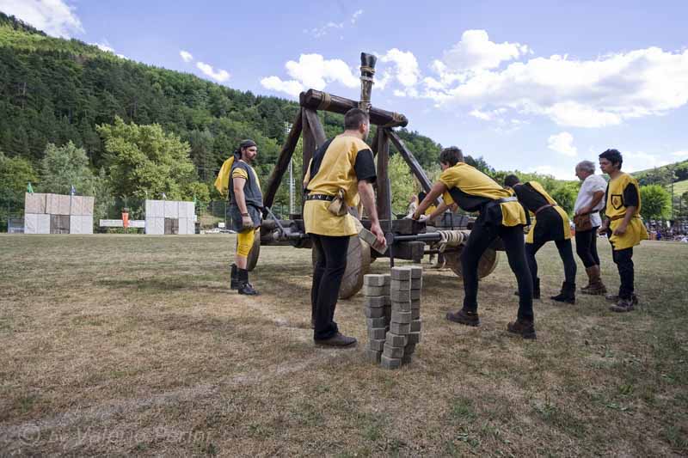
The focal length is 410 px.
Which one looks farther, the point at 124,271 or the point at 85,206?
the point at 85,206

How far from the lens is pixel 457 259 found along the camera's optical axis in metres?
6.09

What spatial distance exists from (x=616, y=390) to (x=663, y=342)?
1.27m

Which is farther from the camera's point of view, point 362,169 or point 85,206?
point 85,206

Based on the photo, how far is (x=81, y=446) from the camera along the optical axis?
1555 mm

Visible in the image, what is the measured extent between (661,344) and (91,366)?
3.85 meters

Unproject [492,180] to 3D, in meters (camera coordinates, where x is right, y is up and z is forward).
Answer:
(1.29, 0.42, 3.57)

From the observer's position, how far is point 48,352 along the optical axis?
2582 millimetres

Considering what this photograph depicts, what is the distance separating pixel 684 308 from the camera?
4.33 meters

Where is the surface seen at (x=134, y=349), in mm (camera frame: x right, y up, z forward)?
(-1370, -788, 2689)

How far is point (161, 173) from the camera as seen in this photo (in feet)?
151

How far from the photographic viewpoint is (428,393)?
6.88 feet

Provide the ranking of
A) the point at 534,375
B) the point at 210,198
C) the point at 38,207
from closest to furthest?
the point at 534,375 → the point at 38,207 → the point at 210,198

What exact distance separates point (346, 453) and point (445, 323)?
7.16 feet

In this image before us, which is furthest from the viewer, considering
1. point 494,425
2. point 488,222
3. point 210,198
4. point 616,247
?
point 210,198

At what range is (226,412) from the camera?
1836 mm

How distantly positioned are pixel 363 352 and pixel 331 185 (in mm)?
1137

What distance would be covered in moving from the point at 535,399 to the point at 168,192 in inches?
1934

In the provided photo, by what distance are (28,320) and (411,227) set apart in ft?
11.8

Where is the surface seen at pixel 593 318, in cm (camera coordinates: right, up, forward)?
(237, -85, 390)

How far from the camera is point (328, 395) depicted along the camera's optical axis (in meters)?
2.04

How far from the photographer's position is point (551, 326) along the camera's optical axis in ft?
11.6

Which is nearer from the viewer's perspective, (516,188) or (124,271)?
(516,188)
